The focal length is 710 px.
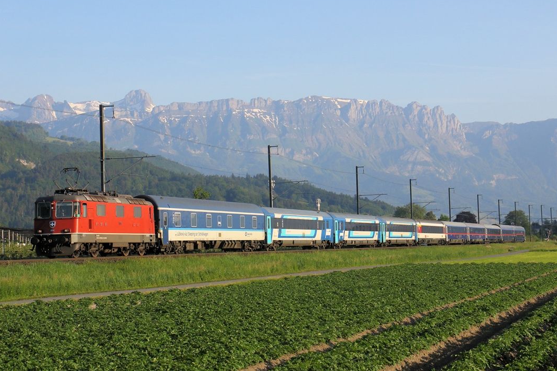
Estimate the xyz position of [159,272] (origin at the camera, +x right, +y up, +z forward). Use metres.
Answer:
(-6.32, -4.62, 37.89)

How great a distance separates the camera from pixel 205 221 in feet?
168

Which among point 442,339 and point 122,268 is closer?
point 442,339

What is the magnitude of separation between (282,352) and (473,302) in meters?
12.2

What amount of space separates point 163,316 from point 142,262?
652 inches

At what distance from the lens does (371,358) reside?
1648 cm

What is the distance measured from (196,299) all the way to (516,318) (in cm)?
1176

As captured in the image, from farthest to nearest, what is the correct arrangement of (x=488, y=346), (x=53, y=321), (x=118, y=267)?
(x=118, y=267)
(x=53, y=321)
(x=488, y=346)

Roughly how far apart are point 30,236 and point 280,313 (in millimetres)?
56300

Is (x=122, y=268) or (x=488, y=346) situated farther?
(x=122, y=268)

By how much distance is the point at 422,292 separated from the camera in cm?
3084

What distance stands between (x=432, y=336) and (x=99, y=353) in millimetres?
8949

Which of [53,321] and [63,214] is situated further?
[63,214]

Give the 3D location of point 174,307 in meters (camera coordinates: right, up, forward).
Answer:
(-3.60, -4.25, 24.77)

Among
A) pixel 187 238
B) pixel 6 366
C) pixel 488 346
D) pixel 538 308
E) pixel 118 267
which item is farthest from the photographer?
pixel 187 238

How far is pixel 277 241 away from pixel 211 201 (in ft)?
35.6

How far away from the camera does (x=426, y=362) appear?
701 inches

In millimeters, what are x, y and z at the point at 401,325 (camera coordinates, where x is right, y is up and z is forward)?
(3682, -4205, 21389)

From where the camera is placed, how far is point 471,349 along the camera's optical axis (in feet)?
61.5

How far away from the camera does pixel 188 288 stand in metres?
34.0

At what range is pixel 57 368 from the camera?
14773 mm

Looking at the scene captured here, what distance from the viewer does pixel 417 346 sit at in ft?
59.2

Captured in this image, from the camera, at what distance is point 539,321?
2221cm
